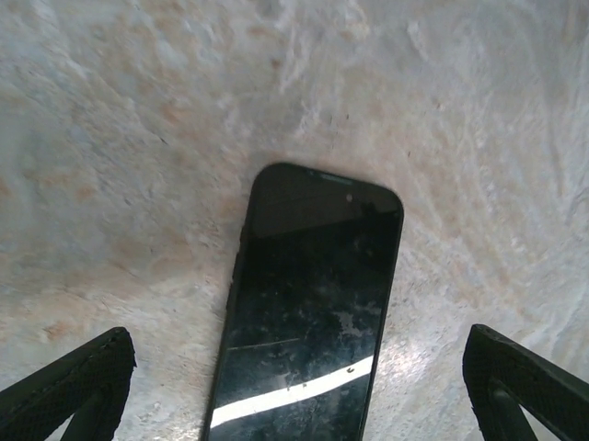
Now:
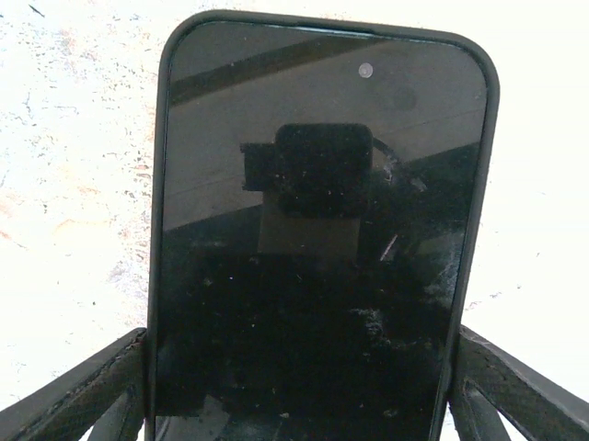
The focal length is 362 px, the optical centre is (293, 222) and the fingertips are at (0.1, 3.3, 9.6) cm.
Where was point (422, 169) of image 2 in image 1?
[371, 245]
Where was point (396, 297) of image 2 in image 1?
[356, 307]
